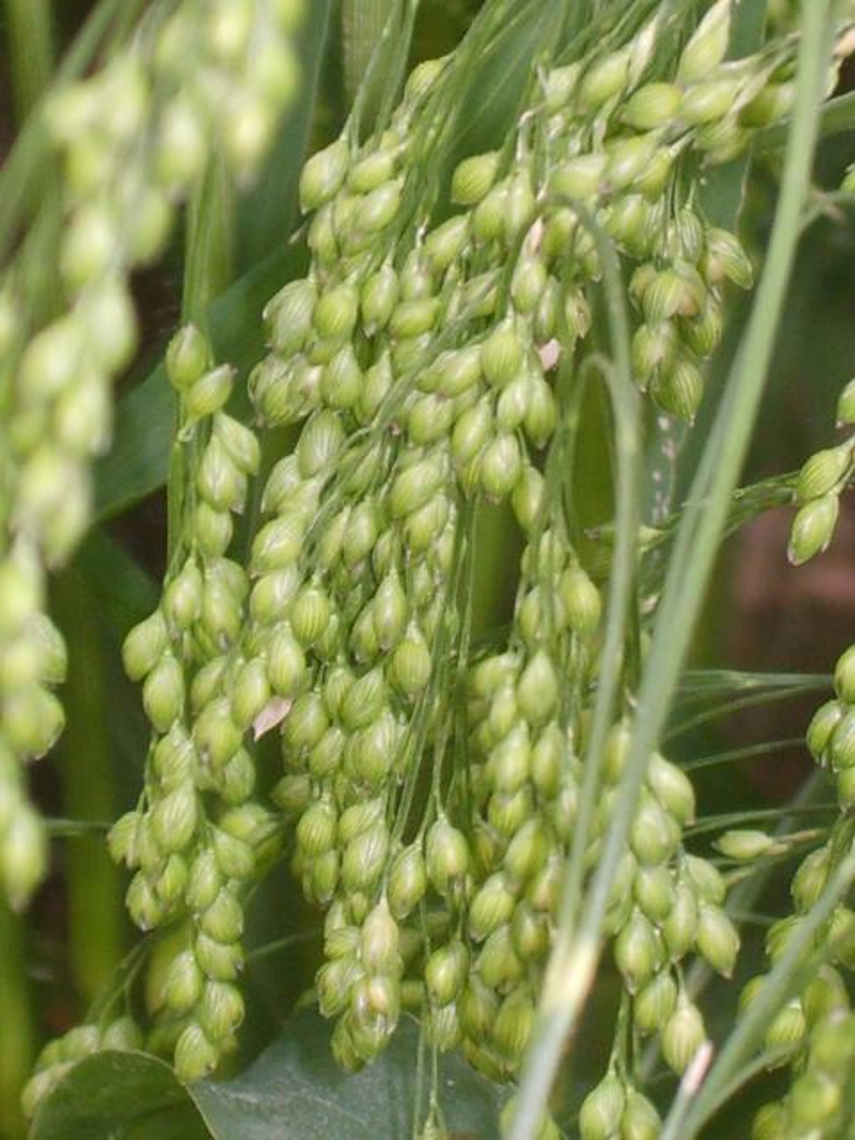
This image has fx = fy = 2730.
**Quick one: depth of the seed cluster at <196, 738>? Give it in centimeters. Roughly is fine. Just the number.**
18

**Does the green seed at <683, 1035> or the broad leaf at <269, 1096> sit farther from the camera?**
broad leaf

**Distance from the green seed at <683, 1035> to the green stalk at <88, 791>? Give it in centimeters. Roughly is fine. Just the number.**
8

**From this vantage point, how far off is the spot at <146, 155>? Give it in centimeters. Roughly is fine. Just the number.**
14

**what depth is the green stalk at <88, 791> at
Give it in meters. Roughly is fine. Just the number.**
0.24

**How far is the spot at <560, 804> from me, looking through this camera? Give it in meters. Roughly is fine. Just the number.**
0.17

